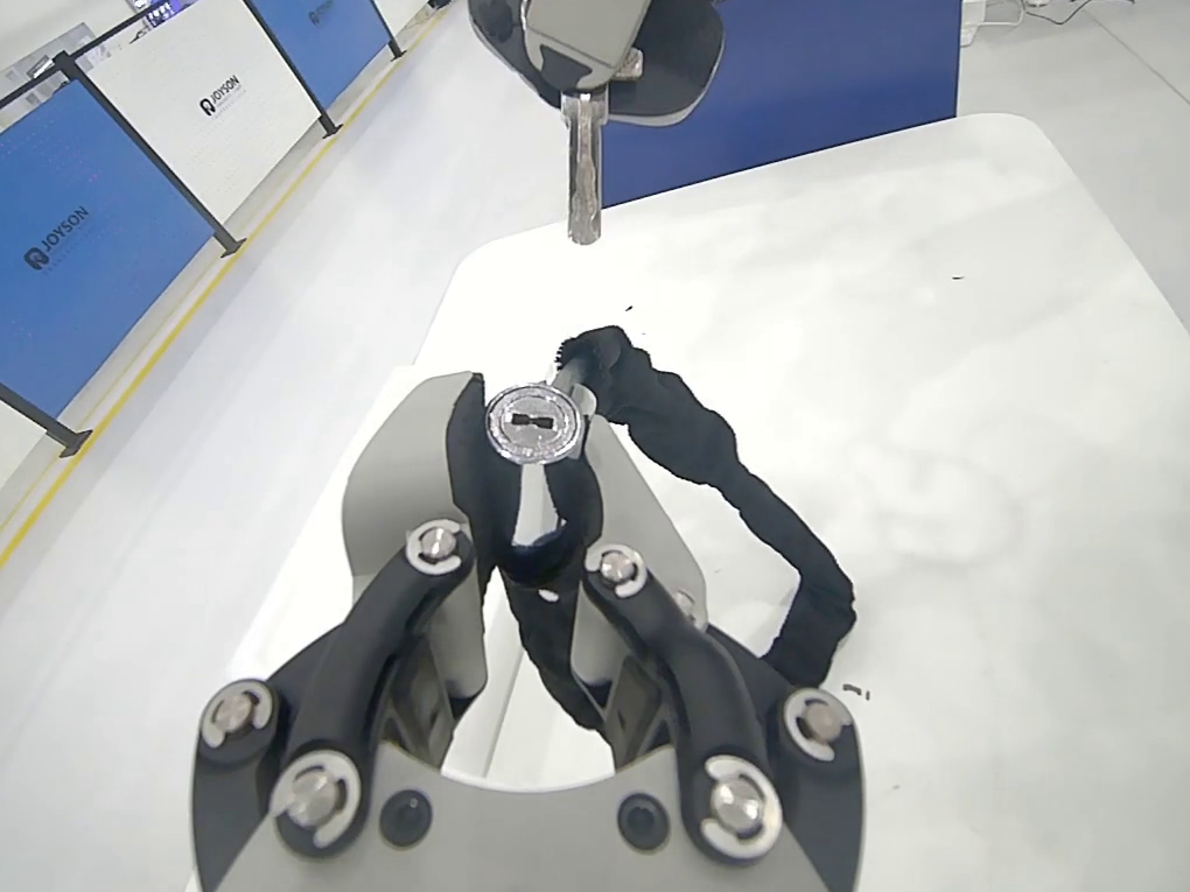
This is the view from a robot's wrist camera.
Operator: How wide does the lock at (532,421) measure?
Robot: approximately 18mm
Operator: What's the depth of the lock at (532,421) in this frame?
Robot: approximately 106mm
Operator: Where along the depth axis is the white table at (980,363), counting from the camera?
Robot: approximately 345mm
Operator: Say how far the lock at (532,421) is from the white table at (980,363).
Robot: approximately 377mm
